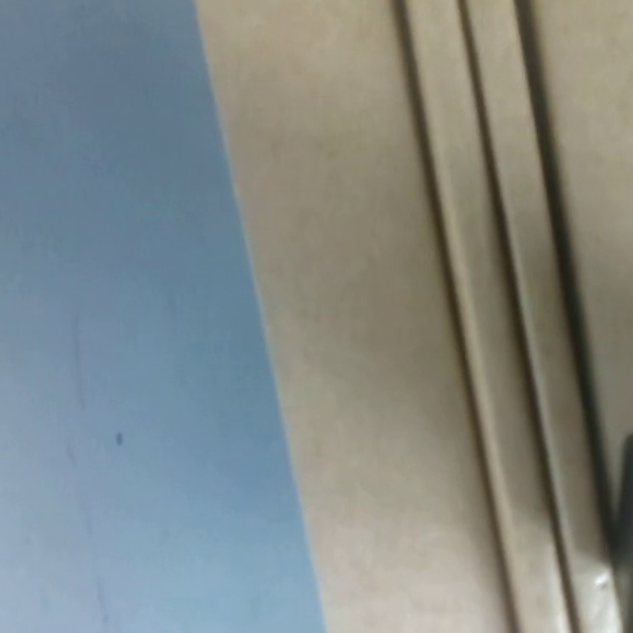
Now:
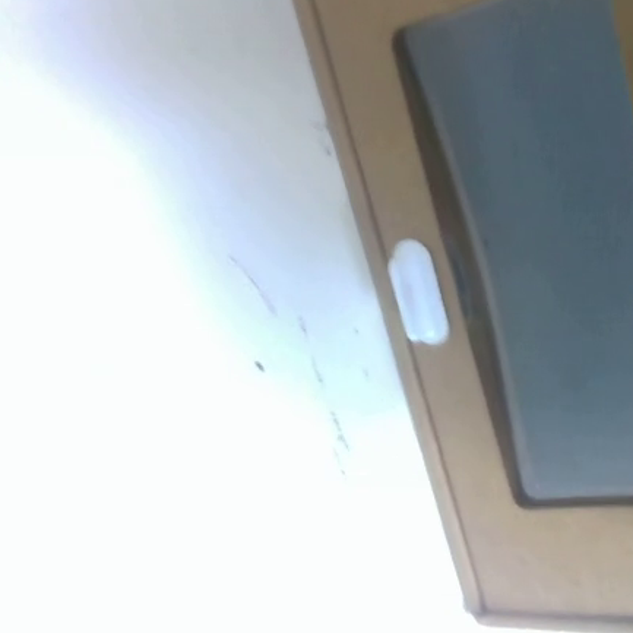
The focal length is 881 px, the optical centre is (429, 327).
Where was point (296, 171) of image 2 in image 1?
out of view
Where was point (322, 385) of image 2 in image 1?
out of view
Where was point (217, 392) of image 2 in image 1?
out of view
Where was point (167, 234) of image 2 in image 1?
out of view
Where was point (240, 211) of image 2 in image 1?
out of view
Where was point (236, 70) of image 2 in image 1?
out of view
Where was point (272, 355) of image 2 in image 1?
out of view
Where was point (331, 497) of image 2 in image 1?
out of view
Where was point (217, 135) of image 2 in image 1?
out of view
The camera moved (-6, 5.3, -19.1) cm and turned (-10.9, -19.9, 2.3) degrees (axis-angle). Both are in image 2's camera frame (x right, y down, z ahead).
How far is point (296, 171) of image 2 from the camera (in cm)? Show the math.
Same point in image 1: out of view, so can't triangulate
Depth ≈ 31.3 cm
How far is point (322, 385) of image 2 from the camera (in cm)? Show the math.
Same point in image 1: out of view, so can't triangulate
Depth ≈ 30.6 cm
